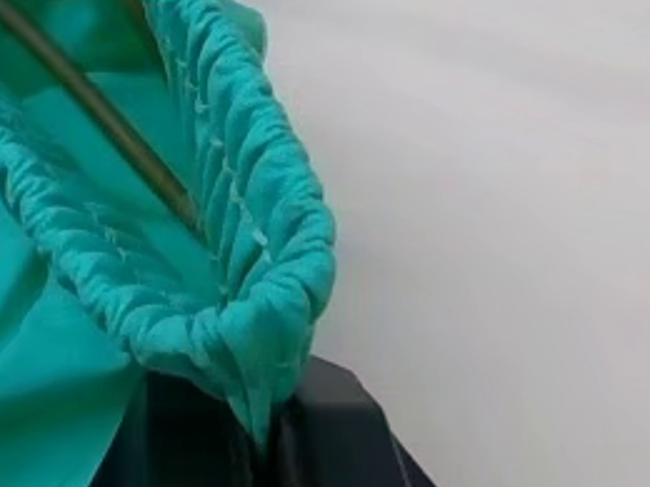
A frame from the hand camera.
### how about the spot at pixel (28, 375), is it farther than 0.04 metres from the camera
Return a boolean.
true

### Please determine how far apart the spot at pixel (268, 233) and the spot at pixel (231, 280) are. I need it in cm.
0.7

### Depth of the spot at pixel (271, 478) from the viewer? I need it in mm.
73

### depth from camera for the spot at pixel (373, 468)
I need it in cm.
7.1

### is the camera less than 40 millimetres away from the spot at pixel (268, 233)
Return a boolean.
false

